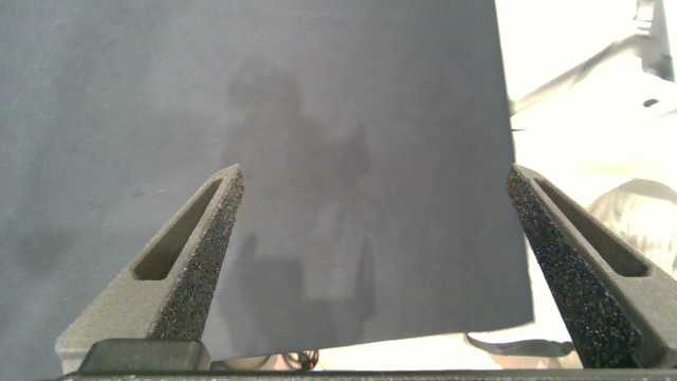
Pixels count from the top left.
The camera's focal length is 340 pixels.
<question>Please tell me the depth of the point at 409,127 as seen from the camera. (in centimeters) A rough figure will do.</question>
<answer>34 cm.</answer>
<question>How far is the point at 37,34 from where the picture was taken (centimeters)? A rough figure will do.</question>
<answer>27 cm.</answer>
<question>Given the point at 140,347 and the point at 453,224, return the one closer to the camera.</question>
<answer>The point at 140,347.</answer>
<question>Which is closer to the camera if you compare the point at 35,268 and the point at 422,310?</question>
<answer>The point at 35,268.</answer>
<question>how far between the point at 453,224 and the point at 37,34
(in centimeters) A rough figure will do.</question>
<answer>39 cm.</answer>
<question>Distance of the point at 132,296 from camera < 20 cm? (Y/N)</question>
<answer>Y.</answer>
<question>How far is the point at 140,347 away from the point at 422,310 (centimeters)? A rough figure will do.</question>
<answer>29 cm.</answer>
